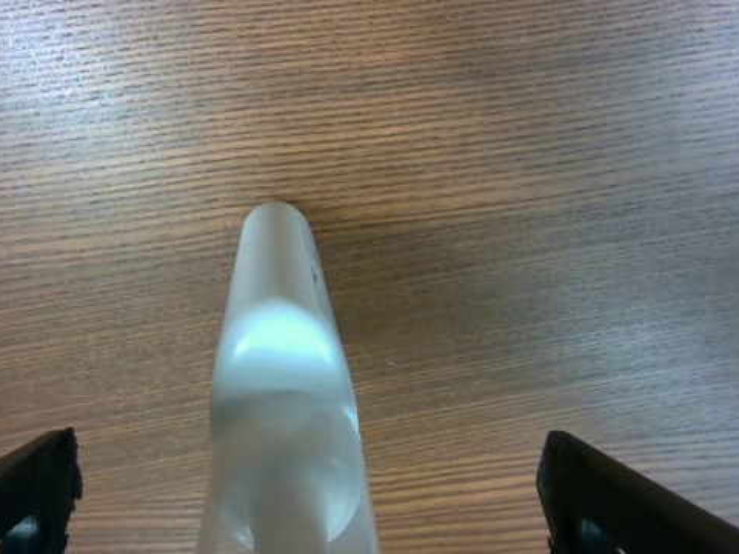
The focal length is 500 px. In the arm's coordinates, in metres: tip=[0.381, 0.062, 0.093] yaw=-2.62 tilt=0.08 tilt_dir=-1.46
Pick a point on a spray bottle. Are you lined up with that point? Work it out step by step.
Spray bottle: at (265, 379)
Spot straight below the gripper: (302, 261)
Gap right in the image: about -0.008 m
Gap up in the image: about 0.013 m, ignoring height (the point only appears below the landing spot because of the viewpoint)
Image right, in the arm's axes = (cos(yaw), sin(yaw)) = (cos(-2.62), sin(-2.62)) = (-0.867, -0.498)
Image up, in the arm's axes = (-sin(yaw), cos(yaw)) = (0.498, -0.867)
Move = gap right * image right + gap up * image up = -0.008 * (-0.867, -0.498) + 0.013 * (0.498, -0.867) = (0.013, -0.007) m
Target = tip + move = (0.381, 0.062) + (0.013, -0.007) = (0.394, 0.055) m
Length of the move = sqrt(0.013^2 + (-0.007)^2) = 0.015 m
Lined up (within 0.02 m)? 0.015 < 0.02, so yes
